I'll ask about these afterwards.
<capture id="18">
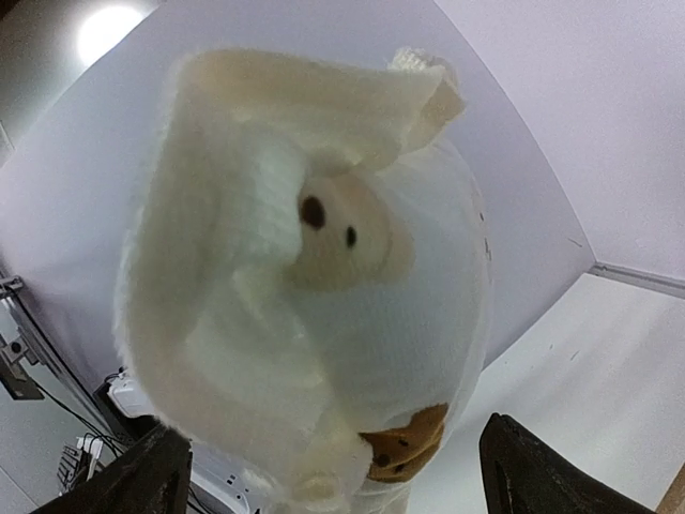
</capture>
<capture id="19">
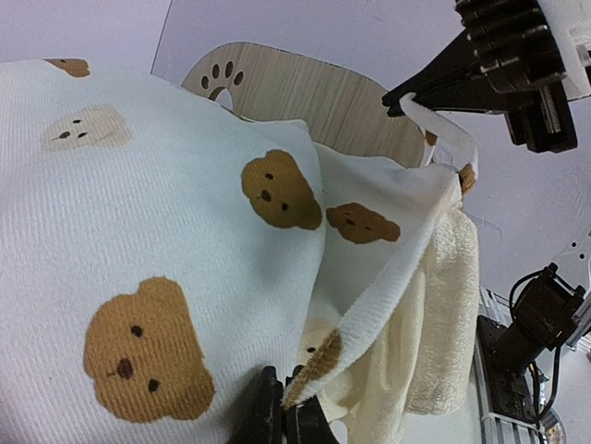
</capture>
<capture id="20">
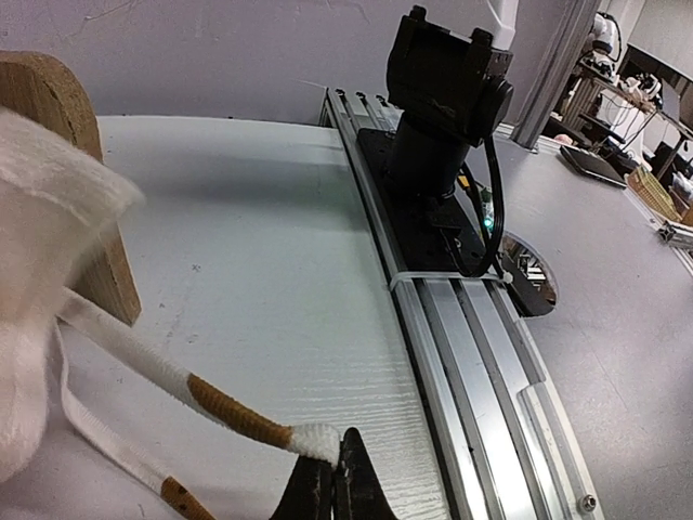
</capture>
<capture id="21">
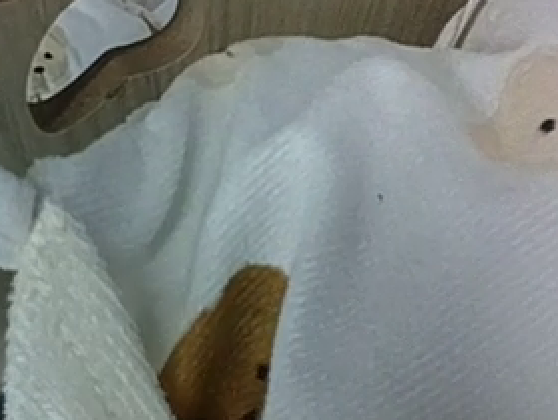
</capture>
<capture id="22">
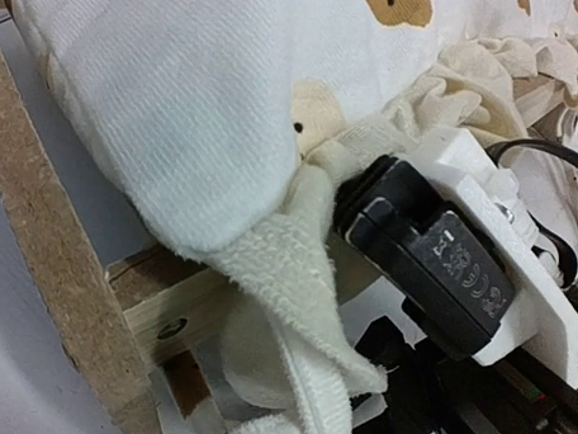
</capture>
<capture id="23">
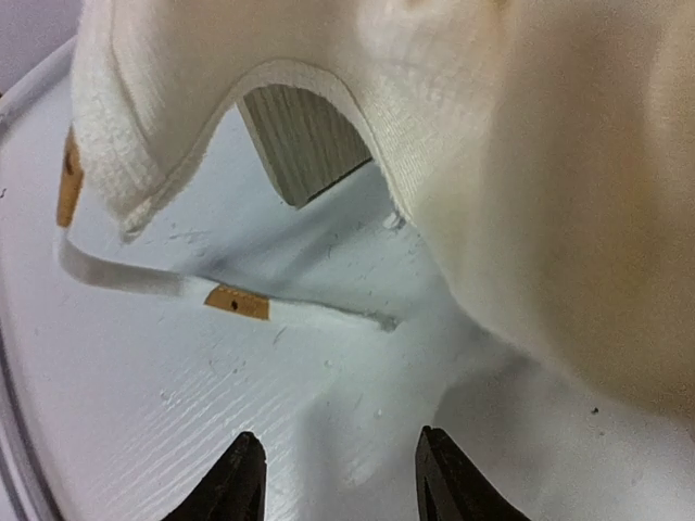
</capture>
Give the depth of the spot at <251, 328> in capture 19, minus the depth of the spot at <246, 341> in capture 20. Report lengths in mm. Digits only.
-109

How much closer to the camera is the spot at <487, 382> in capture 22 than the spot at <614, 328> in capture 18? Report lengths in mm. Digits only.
374

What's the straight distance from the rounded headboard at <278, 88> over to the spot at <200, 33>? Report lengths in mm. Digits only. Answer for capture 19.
355

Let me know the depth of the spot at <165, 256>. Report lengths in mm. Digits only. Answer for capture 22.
100

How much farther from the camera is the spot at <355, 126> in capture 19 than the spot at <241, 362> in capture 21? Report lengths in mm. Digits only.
151

